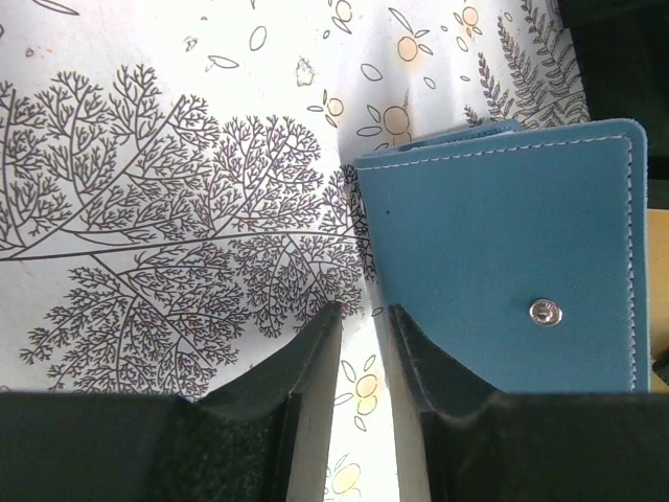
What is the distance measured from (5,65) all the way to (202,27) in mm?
43

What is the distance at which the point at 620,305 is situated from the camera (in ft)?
0.362

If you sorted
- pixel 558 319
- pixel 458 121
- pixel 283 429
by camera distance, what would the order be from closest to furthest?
1. pixel 283 429
2. pixel 558 319
3. pixel 458 121

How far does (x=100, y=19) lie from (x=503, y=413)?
0.117 m

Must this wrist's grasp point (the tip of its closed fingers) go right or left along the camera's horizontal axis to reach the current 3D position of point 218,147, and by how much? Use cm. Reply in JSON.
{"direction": "left", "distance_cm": 4.1}

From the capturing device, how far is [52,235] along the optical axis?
0.356ft

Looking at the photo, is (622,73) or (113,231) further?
(622,73)

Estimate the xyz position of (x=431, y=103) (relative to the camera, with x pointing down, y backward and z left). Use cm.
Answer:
(-5.3, -16.0, -3.5)

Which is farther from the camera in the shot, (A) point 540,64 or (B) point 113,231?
(A) point 540,64

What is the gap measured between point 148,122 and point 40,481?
10.0 cm

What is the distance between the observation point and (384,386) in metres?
0.170

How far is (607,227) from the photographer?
107 mm

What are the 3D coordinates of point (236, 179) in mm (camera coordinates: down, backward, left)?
(-20, -129, 27)

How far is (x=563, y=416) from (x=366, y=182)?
4.63 inches

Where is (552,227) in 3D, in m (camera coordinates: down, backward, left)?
(-0.006, -0.116, -0.059)

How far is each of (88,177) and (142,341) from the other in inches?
1.72

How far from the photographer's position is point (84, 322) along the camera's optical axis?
11.5 cm

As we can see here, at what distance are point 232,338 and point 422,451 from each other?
0.269 ft

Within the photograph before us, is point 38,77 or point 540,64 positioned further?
point 540,64

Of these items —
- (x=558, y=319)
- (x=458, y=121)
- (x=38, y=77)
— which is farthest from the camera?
(x=458, y=121)

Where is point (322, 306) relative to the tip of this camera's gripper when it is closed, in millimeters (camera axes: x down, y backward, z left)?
(-2, -1, 14)

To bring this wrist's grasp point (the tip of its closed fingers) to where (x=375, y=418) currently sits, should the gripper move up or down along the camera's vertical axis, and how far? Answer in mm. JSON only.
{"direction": "down", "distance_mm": 44}

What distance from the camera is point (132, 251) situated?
11.8cm

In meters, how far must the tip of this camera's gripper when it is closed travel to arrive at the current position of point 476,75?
0.101

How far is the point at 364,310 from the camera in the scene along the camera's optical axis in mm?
159

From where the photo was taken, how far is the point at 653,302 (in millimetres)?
117

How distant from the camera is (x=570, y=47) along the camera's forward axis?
0.648ft
